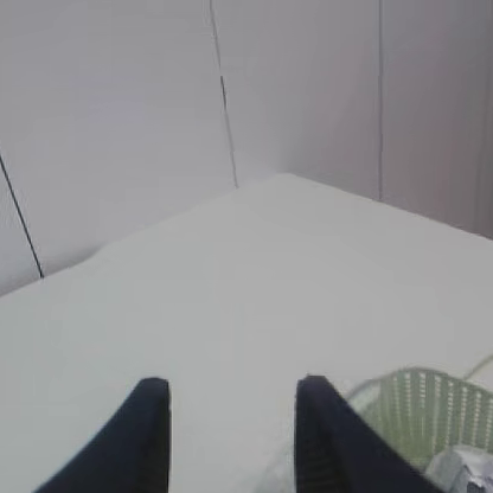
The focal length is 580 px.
Advance the TCP 40 cm along its approach direction: would it remain short of the basket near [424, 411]?
(A) Yes
(B) No
-> (B) No
Which direction and how far sideways to align the fingertips with the basket?
(A) left by 17.4 cm
(B) right by 17.4 cm
-> (B) right by 17.4 cm
